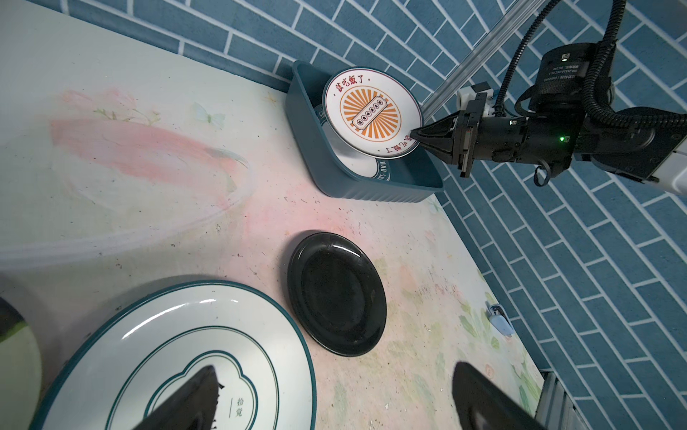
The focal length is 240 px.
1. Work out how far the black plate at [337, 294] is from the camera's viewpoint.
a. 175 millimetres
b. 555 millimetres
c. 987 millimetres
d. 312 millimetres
d
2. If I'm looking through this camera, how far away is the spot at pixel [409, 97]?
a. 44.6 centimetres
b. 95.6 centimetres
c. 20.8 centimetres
a
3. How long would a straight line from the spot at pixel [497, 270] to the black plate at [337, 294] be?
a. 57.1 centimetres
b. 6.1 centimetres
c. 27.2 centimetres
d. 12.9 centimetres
a
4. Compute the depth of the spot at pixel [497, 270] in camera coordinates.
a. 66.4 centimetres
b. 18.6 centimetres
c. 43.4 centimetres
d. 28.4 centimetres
a
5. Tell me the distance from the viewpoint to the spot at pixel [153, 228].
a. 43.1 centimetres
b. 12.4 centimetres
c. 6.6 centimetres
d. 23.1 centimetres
d
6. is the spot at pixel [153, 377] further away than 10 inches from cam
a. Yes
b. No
b
